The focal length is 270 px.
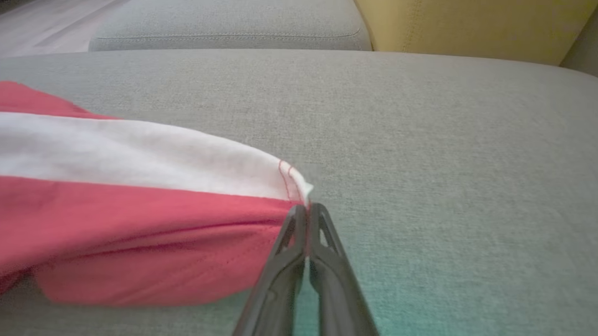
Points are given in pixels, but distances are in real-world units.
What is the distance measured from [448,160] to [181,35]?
50.6 centimetres

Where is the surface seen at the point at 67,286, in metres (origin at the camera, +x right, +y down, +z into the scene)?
(-0.097, 0.050, 0.109)

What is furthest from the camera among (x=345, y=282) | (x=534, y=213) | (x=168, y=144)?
(x=534, y=213)

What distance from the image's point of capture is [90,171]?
11.8 centimetres

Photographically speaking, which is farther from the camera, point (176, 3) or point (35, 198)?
point (176, 3)

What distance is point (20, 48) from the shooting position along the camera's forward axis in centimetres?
142.5

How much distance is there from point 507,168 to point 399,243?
4.04 inches

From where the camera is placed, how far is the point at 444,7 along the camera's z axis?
416 mm

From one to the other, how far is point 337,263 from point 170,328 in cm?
8.4

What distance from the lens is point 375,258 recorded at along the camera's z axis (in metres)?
0.130

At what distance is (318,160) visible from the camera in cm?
17.7

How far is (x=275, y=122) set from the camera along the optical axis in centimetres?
20.7

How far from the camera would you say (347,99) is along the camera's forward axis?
0.232 meters

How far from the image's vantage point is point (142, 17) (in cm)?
52.8

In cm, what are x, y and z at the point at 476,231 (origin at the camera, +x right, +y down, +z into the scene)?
(9.5, 3.4, 14.1)

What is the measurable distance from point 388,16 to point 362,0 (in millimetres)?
224

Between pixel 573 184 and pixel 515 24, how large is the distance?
1.227 ft

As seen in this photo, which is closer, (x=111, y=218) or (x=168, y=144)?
(x=111, y=218)

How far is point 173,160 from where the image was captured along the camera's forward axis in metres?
0.127

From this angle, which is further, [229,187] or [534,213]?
[534,213]

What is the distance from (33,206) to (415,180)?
0.621 ft

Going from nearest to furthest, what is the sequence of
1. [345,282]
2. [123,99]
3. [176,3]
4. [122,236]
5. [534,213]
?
[345,282] < [122,236] < [534,213] < [123,99] < [176,3]

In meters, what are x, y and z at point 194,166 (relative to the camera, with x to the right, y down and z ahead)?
(-0.048, 0.000, 0.127)
